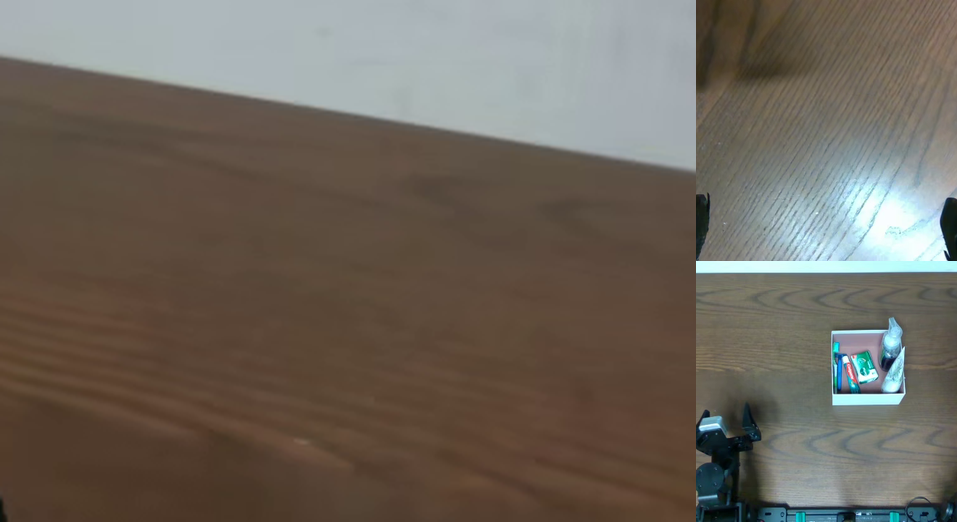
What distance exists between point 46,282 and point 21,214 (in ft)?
0.237

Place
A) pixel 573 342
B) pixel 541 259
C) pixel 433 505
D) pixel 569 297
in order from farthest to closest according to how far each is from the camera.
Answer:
pixel 541 259 → pixel 569 297 → pixel 573 342 → pixel 433 505

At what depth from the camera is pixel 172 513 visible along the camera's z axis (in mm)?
301

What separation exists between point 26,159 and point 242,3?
7.71 inches

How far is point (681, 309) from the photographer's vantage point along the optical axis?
445 millimetres

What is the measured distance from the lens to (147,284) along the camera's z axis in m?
0.416

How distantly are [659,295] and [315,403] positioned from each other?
219 millimetres

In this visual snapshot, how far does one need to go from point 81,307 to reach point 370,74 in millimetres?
307

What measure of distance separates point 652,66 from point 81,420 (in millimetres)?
451

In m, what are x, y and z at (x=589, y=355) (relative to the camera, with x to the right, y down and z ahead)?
(0.120, 0.047, 0.402)

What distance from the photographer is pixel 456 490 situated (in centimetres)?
32.2

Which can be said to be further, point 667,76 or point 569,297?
point 667,76

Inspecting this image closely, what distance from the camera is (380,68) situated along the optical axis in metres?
0.609

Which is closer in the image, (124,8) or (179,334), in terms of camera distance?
(179,334)

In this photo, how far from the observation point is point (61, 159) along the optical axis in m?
0.523

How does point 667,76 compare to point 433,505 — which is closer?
point 433,505

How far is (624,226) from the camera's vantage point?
20.42 inches

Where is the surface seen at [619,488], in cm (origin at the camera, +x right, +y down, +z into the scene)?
(11.0, 9.2, 32.9)

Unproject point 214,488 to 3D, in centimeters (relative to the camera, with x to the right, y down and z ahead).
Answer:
(-5.0, 8.5, 31.1)

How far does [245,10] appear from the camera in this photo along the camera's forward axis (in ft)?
1.980

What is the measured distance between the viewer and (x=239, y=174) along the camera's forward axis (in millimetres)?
527

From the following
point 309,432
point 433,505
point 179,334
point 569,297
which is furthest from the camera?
point 569,297

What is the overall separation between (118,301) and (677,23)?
1.366ft
